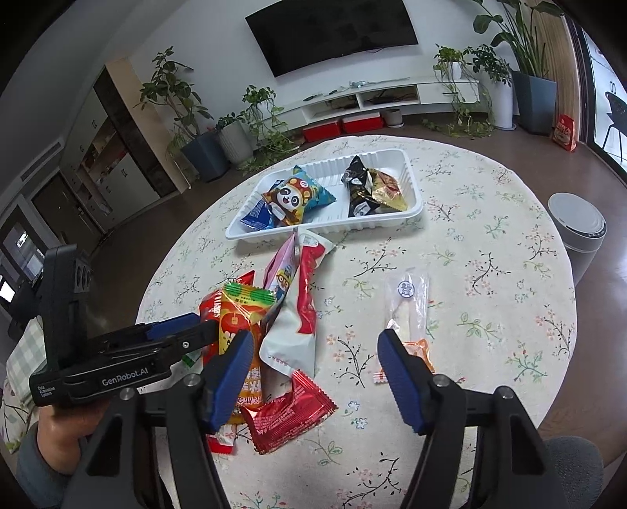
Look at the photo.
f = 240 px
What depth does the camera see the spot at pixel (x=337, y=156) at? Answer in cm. 47.6 centimetres
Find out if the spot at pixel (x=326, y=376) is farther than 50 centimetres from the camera no
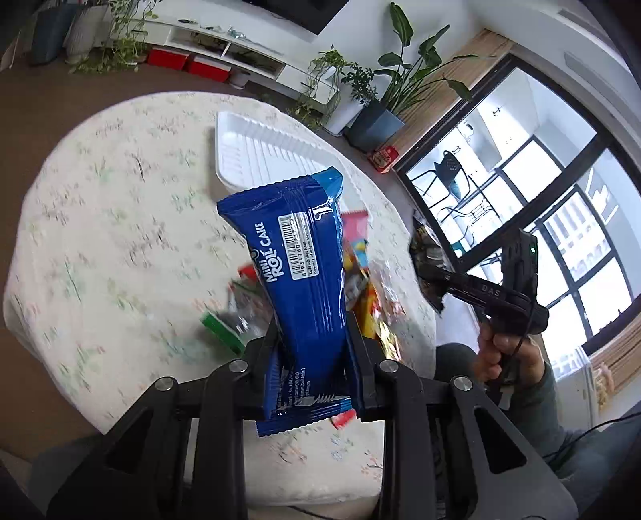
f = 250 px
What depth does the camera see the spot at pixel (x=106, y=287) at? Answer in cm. 14.7 centimetres
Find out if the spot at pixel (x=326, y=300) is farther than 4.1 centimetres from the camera yes
